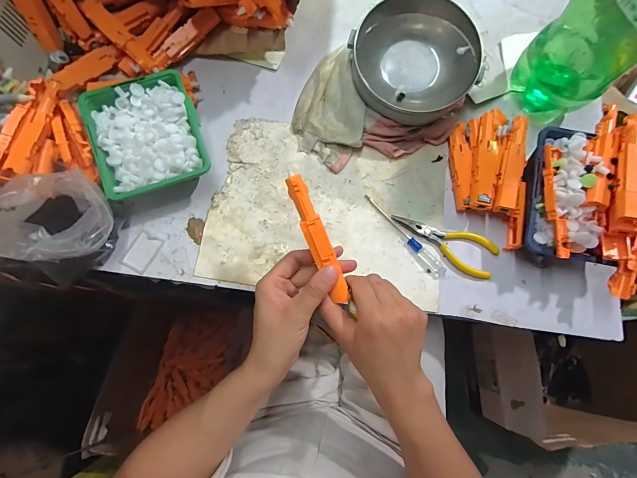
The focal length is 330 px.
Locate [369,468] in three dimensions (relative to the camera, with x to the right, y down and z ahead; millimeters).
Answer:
(57, 257, 368)

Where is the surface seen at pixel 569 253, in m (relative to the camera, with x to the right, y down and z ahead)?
(0.257, 0.014, 0.337)

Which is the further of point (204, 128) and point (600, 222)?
point (204, 128)

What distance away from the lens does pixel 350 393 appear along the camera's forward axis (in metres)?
0.442

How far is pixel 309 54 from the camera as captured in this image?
441mm

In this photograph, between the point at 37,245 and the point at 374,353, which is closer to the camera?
the point at 374,353

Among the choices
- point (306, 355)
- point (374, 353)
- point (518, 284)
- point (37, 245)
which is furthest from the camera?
point (306, 355)

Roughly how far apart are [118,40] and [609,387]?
126.6 cm

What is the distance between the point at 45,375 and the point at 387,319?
2.930 feet

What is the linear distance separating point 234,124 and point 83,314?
69.5cm

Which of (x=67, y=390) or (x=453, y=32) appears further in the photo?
(x=67, y=390)

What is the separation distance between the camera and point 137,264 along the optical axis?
1.205ft

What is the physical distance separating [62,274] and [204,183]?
0.575 feet

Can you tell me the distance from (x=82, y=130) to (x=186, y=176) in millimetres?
126

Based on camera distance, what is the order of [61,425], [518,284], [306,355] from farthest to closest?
[61,425] → [306,355] → [518,284]

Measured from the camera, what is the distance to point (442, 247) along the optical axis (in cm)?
38.6

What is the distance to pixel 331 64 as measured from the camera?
42.5 centimetres

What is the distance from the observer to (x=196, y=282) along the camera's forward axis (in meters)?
0.365

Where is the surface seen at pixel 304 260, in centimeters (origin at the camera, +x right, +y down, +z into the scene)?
(-1.3, 2.1, 31.4)

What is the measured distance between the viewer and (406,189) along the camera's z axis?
40.8 centimetres

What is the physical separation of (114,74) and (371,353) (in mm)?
453

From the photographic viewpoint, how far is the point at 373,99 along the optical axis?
390mm

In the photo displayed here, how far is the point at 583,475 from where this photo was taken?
0.897 meters
